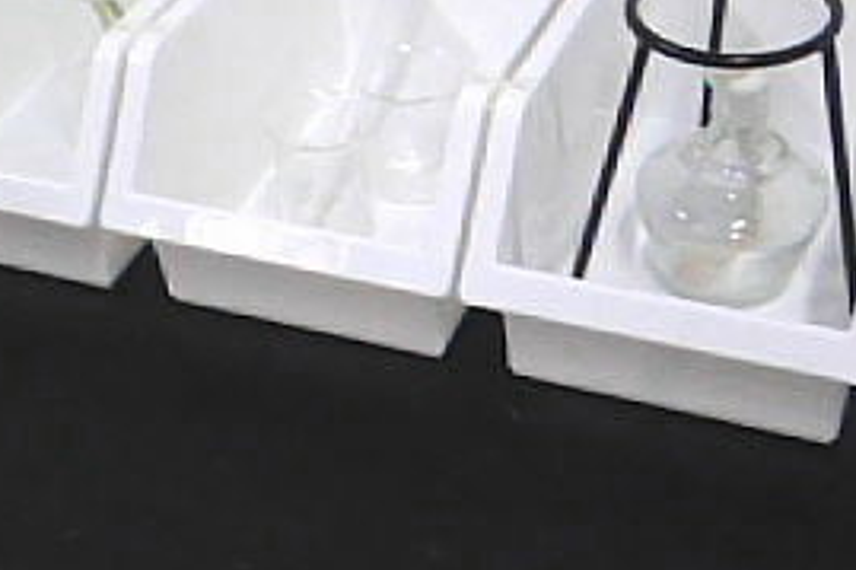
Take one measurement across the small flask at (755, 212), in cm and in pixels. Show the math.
Physical size ≈ 7.1 cm
Edges: (672, 144), (803, 251)
Apparent size = √((803 - 672)² + (251 - 144)²) = 169 px
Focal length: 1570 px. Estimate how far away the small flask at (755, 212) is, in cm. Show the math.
Distance = focal length × physical size / apparent size = 1570 × 7.1 / 169 = 66.0 cm
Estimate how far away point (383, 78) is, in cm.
79.9
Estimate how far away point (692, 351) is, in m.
0.567
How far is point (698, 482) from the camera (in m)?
0.590
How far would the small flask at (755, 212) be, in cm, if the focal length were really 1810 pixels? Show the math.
Distance = focal length × physical size / apparent size = 1810 × 7.1 / 169 = 76.0 cm
